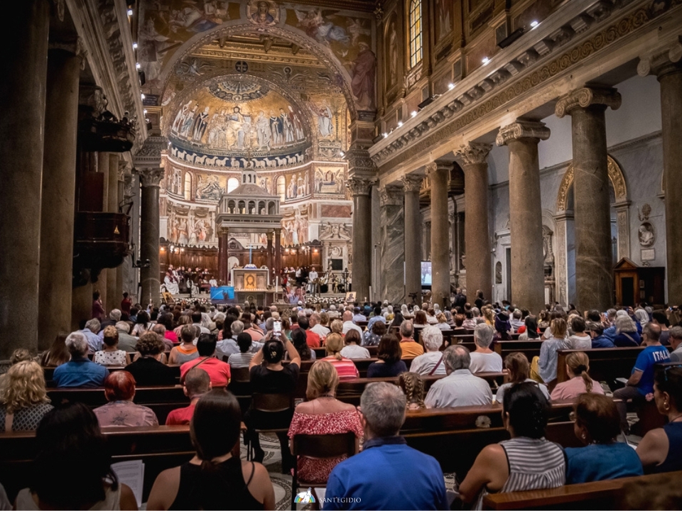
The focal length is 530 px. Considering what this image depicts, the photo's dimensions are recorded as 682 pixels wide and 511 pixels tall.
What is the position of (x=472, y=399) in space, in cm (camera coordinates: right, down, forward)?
(101, 112, 416)

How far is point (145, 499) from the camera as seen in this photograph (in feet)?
12.3

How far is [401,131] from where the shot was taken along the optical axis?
1947cm

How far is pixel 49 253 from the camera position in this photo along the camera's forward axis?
837 cm

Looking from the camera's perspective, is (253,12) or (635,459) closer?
(635,459)

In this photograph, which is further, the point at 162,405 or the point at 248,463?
the point at 162,405

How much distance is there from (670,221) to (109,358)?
29.7 ft

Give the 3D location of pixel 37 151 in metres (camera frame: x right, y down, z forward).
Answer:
(-3.87, -1.33, 6.72)

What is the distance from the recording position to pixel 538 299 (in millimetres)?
13505

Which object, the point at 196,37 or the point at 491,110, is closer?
the point at 491,110

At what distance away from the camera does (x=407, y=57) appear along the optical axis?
20.5 m

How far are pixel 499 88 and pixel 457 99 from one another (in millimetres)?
1728

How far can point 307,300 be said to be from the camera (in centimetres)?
2800

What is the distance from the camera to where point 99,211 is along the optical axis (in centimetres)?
1004

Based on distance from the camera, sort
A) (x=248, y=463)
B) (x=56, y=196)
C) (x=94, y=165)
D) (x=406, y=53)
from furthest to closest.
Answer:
(x=406, y=53), (x=94, y=165), (x=56, y=196), (x=248, y=463)

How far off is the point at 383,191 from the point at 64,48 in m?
15.0

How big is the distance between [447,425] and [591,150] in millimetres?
9582

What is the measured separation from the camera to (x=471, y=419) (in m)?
3.64

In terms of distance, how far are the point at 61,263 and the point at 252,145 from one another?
1257 inches

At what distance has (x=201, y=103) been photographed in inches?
1408

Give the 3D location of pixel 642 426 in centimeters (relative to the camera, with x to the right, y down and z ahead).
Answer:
(309, 176, 557)

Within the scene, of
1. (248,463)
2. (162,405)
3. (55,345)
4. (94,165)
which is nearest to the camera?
(248,463)

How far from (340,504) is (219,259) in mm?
29892
